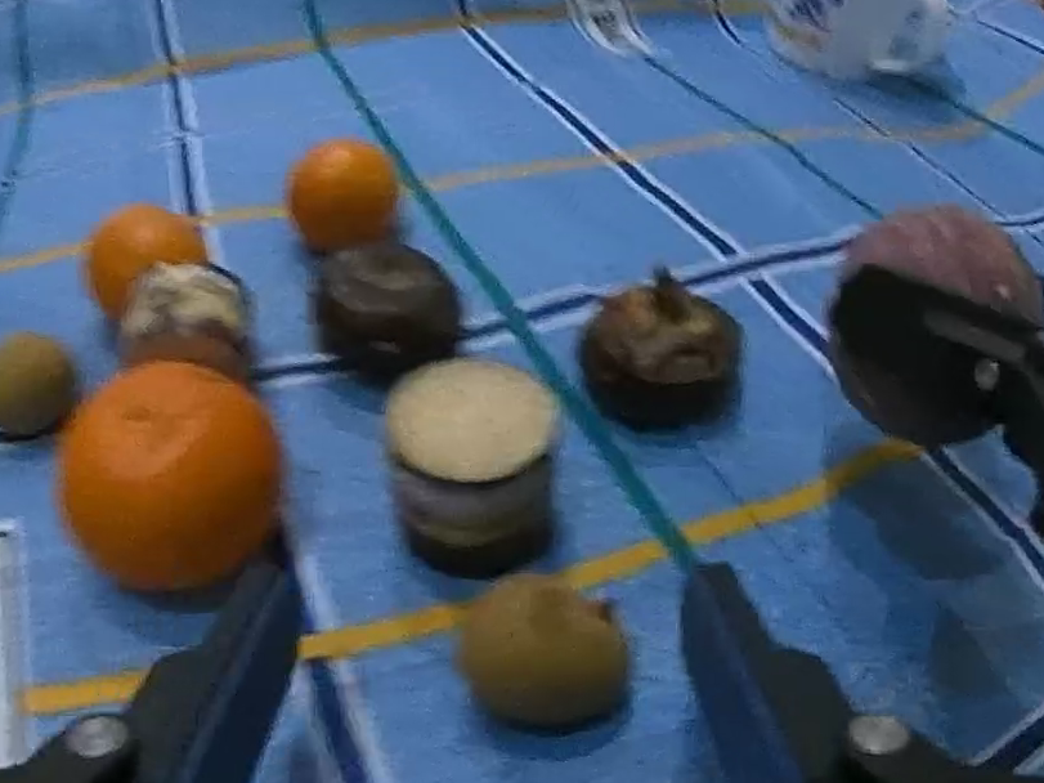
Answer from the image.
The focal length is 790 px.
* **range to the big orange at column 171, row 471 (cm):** 13.3
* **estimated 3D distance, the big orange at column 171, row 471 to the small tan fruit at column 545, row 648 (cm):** 7.2
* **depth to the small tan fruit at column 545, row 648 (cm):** 12.0
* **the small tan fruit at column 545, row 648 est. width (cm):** 2.9
